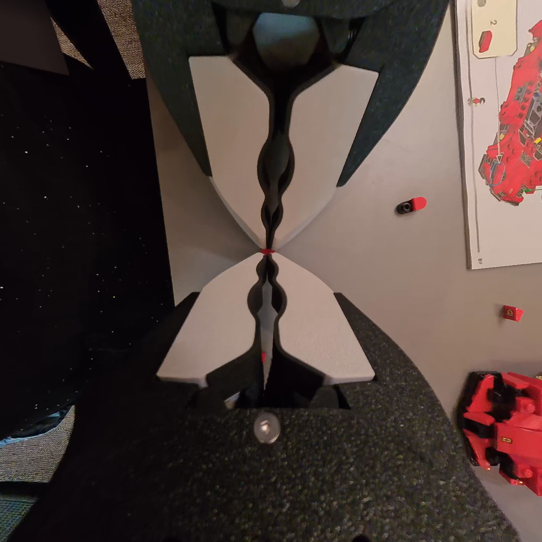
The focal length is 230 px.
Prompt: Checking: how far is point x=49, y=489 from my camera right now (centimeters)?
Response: approx. 4.4 centimeters

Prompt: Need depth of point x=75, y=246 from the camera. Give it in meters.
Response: approx. 0.166 meters

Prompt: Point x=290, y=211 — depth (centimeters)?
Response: approx. 11.4 centimeters

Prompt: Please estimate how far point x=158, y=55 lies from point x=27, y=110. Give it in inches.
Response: approx. 6.2 inches

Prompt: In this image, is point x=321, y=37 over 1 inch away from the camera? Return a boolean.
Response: true

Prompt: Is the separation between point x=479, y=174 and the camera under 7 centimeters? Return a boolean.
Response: false

